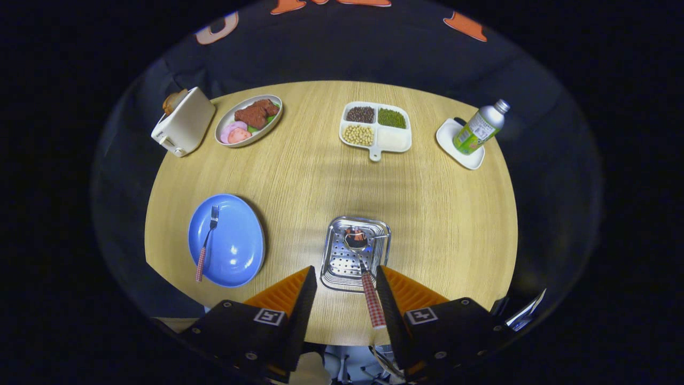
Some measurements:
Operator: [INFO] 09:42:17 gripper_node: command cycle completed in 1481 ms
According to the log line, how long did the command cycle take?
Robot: The command cycle took 1481 ms.
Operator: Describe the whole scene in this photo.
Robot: A wide-angle view looks down on a light wooden table set with food and tableware against a dark backdrop. A toaster, a plate of food, a divided dish and a bottle stand towards the back, while a blue plate and a metal tray are nearer the camera. Two gripper jaws reach in from the bottom edge.
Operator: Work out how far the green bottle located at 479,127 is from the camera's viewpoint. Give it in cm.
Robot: 22.0
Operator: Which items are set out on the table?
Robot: Toaster, plate of food, divided dish, bottle on a small tray, blue plate with a fork, metal tray and a utensil with a patterned handle.
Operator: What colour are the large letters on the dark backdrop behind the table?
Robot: The letters are orange.
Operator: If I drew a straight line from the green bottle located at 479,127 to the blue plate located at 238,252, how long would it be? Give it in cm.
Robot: 51.2
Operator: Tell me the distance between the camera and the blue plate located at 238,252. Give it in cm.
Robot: 26.4
